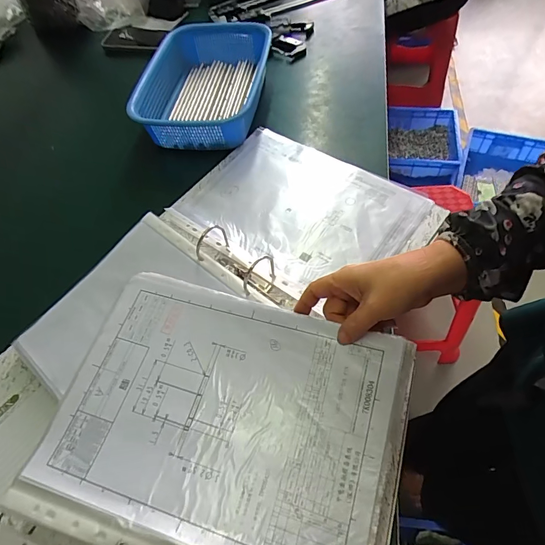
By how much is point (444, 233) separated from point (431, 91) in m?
1.502

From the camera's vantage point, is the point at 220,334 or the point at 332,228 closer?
the point at 220,334

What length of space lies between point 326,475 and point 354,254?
0.271m

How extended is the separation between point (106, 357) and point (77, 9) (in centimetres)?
85.2

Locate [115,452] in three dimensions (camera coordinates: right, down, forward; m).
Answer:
(-0.143, 0.164, 0.345)

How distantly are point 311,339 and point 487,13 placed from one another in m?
2.464

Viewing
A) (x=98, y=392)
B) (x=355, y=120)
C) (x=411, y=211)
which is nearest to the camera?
(x=98, y=392)

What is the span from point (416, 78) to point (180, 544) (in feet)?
6.525

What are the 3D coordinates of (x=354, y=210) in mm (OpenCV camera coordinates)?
(115, -88, 533)

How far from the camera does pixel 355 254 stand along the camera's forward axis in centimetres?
49.8

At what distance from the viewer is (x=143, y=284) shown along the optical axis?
0.425 m

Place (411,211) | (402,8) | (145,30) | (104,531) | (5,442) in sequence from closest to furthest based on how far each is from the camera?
(104,531) < (5,442) < (411,211) < (145,30) < (402,8)

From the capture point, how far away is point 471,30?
194.3cm

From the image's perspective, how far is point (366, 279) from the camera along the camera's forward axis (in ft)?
1.085

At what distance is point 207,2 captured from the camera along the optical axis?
0.835m

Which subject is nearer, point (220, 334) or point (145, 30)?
point (220, 334)

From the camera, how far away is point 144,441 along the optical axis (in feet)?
1.143

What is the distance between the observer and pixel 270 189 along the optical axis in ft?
1.873

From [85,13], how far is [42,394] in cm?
83.2

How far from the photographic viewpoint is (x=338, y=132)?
621 mm

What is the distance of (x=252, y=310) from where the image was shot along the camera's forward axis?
0.391 meters

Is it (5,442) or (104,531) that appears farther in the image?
(5,442)

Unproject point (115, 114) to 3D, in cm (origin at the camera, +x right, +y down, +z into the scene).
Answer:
(-47.1, -47.5, 113.3)
